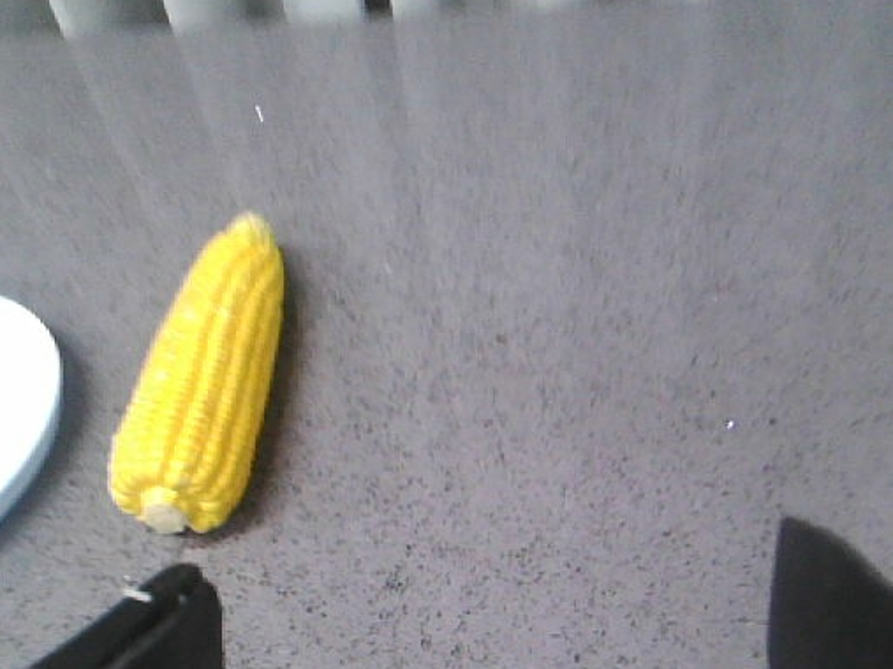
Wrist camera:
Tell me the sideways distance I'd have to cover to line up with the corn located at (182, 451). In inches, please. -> Left 4.5 inches
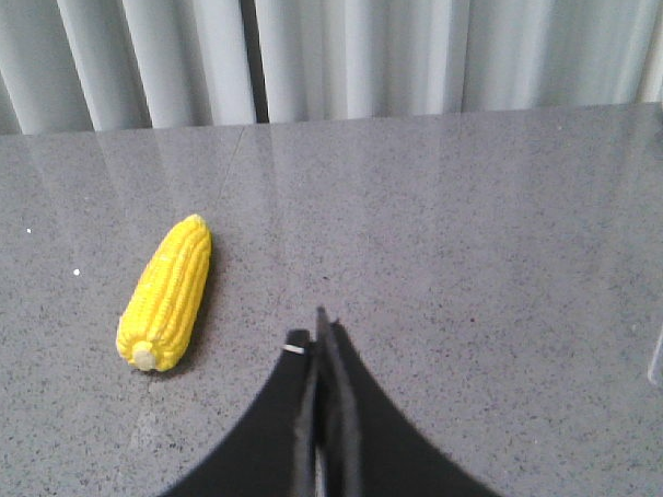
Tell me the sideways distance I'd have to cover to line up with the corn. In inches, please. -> Left 4.3 inches
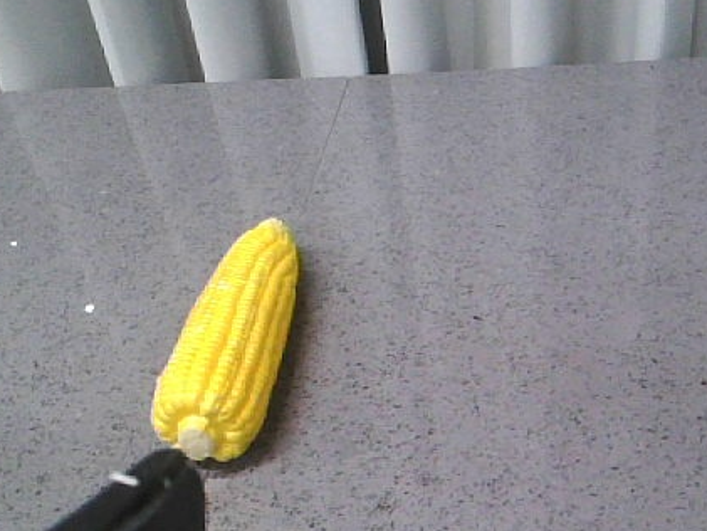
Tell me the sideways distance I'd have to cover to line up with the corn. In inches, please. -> Left 4.3 inches
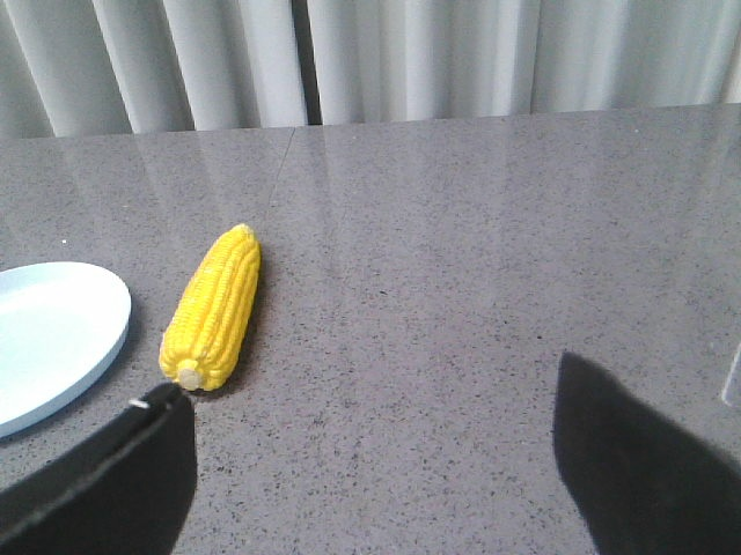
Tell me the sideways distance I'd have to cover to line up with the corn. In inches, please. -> Left 4.3 inches
